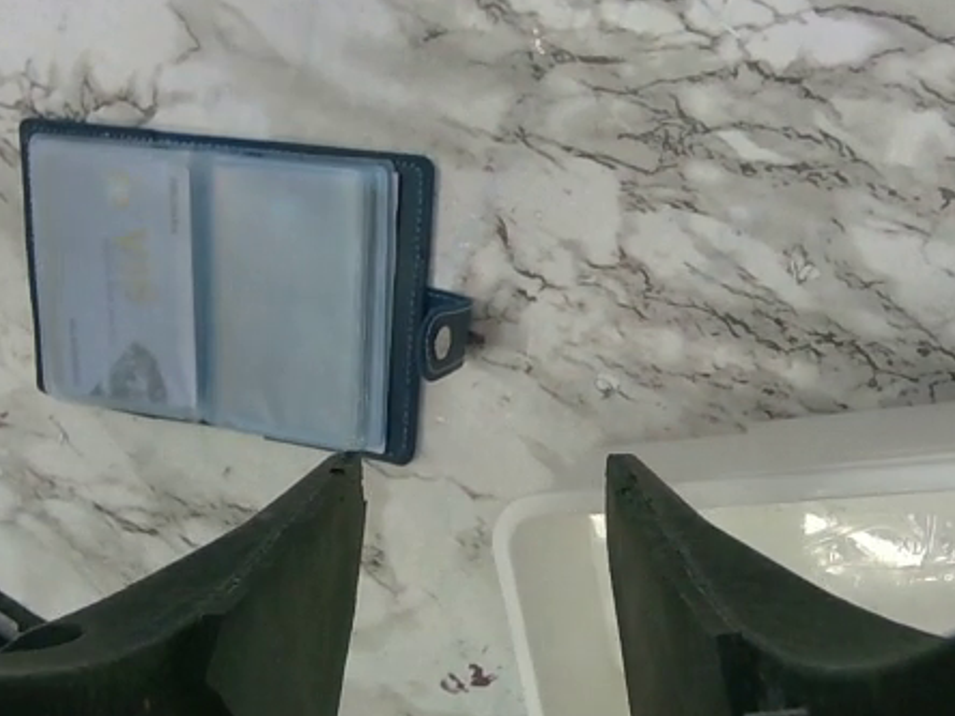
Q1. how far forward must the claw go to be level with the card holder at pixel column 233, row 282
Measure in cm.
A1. 12.3 centimetres

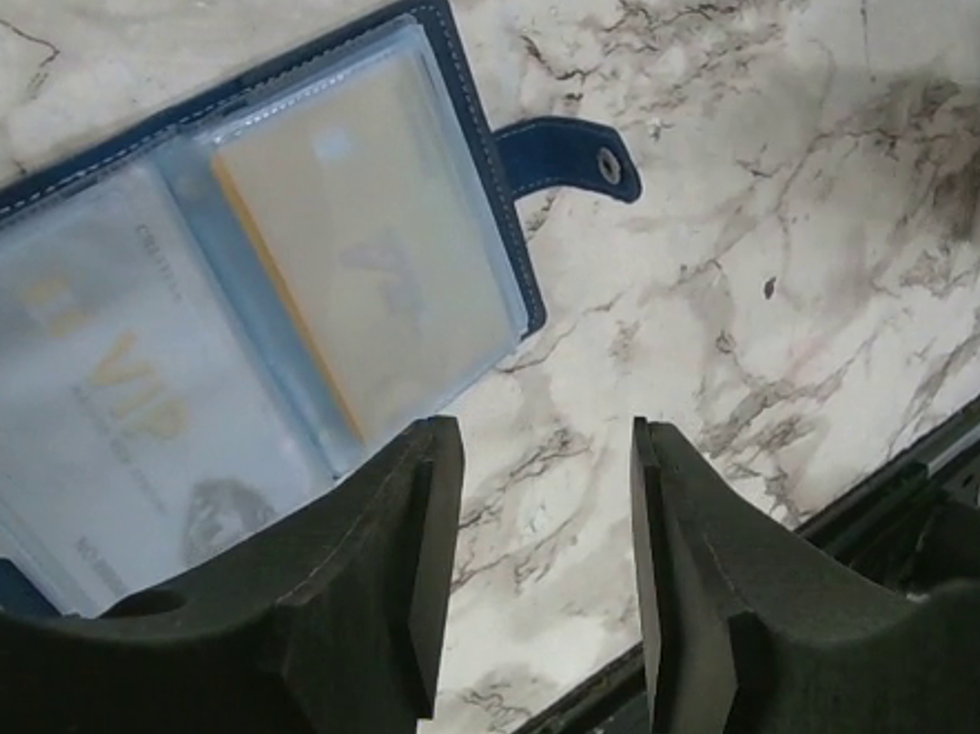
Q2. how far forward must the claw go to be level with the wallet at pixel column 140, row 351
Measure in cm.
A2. 3.2 centimetres

